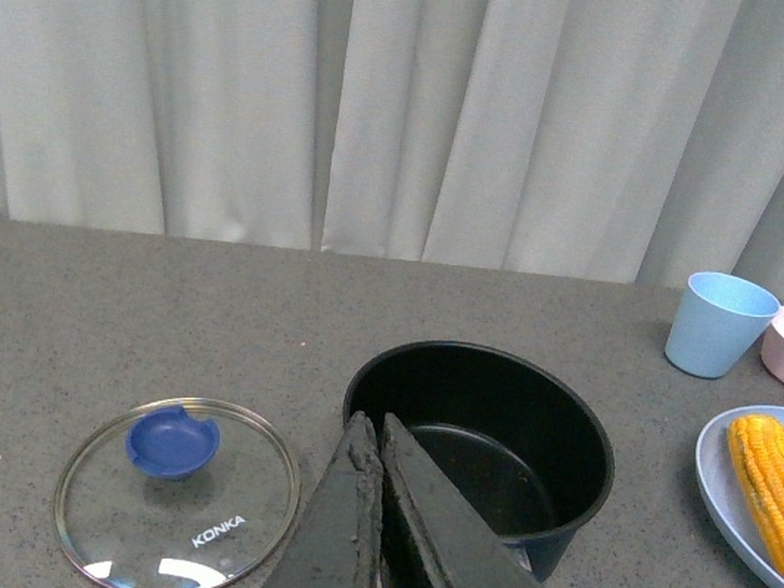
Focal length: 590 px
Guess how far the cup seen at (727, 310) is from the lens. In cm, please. About 52.0 cm.
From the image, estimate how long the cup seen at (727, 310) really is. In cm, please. About 10.6 cm.
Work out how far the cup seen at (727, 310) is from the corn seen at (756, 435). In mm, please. About 130 mm.
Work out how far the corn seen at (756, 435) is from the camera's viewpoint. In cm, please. About 44.0 cm.
